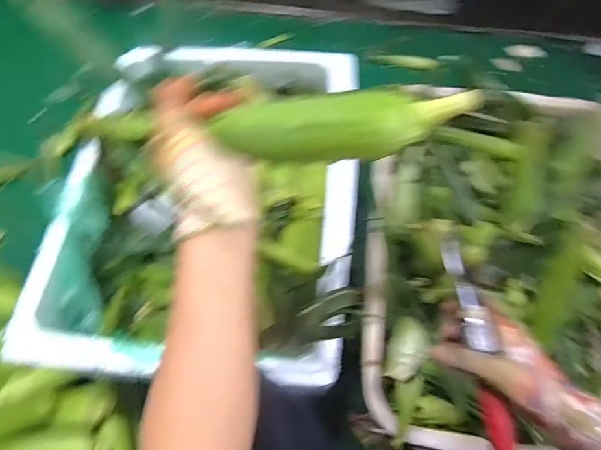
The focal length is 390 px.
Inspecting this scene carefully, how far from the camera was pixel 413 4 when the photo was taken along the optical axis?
1.24 m

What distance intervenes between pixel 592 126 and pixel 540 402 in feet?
1.88

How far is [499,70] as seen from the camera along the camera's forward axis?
3.937 feet

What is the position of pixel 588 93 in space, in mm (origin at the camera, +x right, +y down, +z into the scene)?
(928, -423, 1255)

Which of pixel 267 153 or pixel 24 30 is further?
pixel 24 30

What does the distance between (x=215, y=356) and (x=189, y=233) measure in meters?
0.09

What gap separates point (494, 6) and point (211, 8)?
1.05 metres

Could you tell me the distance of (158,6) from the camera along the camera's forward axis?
130.1cm

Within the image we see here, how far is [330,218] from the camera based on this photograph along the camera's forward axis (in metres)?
0.59

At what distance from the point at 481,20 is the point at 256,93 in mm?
1281

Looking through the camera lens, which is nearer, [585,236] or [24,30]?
[585,236]

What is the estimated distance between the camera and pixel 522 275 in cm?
60.7

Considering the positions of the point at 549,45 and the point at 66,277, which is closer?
the point at 66,277

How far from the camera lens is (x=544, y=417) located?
0.31m

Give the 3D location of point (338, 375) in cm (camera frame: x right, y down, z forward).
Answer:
(4.9, 19.5, 50.5)

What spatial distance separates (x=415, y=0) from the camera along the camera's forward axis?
122.9 centimetres

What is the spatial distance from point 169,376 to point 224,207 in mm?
126

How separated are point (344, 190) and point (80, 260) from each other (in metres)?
0.42

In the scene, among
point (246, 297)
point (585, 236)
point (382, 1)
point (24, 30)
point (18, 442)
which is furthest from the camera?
point (24, 30)

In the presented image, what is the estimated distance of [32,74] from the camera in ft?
4.49

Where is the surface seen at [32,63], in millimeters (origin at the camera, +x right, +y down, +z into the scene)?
(-949, -570, 1380)

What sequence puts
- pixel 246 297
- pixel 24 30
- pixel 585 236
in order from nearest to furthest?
pixel 246 297, pixel 585 236, pixel 24 30

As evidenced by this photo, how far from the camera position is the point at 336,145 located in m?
0.32
